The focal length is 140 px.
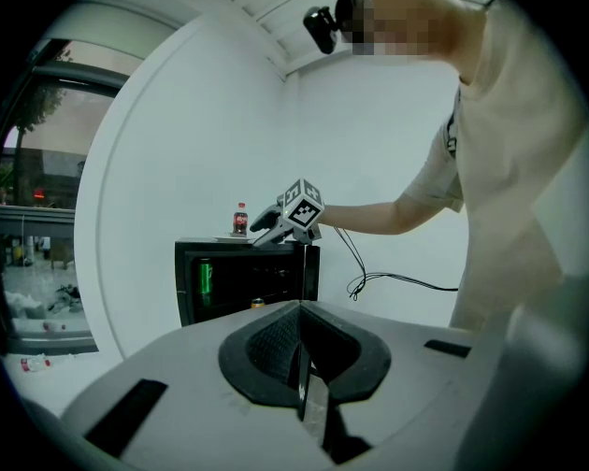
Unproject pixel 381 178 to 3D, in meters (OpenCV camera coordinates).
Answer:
(0.469, -0.305, 0.658)

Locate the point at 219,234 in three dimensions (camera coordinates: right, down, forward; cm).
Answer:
(-38.0, -0.7, 66.8)

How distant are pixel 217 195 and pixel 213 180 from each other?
0.255ft

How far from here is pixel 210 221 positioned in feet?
2.073

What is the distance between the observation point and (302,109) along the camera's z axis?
92.1cm

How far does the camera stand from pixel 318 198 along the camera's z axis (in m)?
0.293

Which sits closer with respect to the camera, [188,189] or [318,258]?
[318,258]

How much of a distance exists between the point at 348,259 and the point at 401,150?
2.239 feet

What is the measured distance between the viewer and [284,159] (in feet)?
3.162

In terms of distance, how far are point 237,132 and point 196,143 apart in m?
0.266

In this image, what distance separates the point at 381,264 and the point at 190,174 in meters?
1.024

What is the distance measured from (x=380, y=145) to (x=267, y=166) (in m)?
0.718

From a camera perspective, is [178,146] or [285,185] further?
[285,185]

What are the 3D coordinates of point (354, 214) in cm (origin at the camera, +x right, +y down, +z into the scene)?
(15.8, -5.5, 35.1)

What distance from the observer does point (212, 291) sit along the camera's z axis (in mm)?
417

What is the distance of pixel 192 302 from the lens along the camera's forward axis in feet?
0.860

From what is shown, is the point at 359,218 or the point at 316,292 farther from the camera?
the point at 316,292

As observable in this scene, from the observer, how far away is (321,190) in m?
0.833

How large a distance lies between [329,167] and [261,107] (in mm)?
682

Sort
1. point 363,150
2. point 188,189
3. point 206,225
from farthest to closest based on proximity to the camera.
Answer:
point 363,150, point 206,225, point 188,189

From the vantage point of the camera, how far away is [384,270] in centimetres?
64.1

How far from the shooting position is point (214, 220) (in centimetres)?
64.6

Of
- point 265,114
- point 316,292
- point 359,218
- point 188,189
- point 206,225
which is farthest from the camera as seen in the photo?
point 265,114
